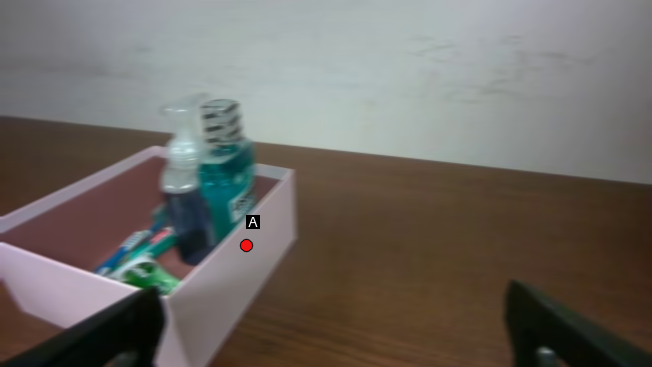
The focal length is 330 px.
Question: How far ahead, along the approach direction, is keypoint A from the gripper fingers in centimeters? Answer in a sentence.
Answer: The approach depth from the fingertips to keypoint A is about 16.6 centimeters.

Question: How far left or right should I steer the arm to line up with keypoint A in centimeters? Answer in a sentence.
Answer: The side-to-side move that centers the gripper on keypoint A is 6.8 centimeters left.

